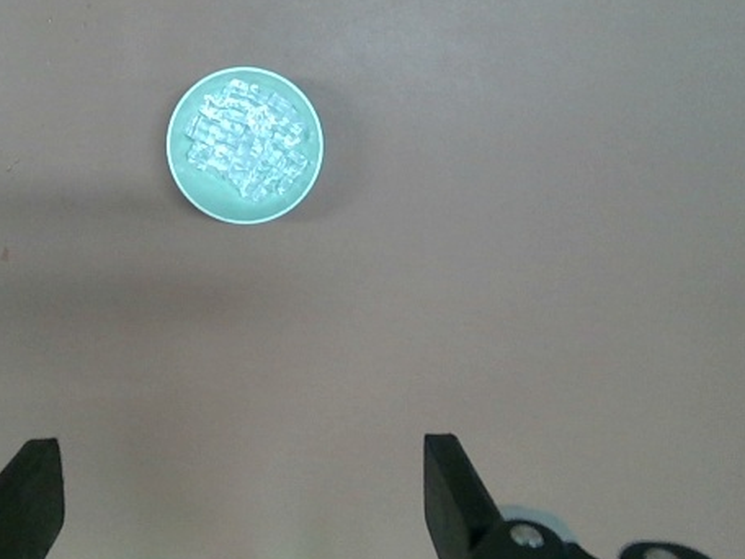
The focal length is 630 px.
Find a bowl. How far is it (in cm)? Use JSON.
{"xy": [247, 143], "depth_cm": 56.8}
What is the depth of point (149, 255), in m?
0.615
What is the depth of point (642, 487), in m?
0.661
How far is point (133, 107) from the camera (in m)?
0.590
